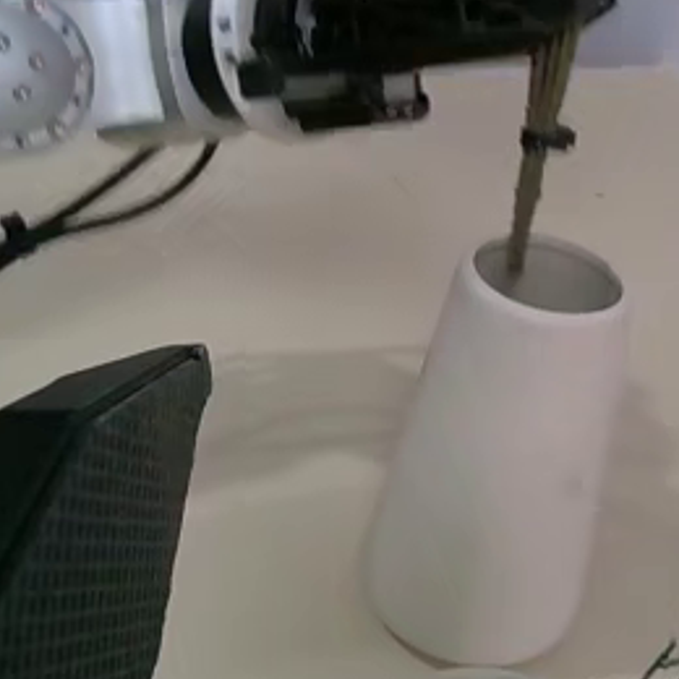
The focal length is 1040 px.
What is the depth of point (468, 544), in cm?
33.3
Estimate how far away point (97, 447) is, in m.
0.075
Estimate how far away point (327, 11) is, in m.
0.316
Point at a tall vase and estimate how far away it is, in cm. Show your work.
Position in the image: (476, 565)
Endpoints: (451, 662), (556, 241)
Size in pixels = √((556 - 451)² + (662 - 241)²) = 434 px
Physical size ≈ 14.6 cm
Distance = focal length · physical size / size in pixels = 1040 · 14.6 / 434 = 35.0 cm
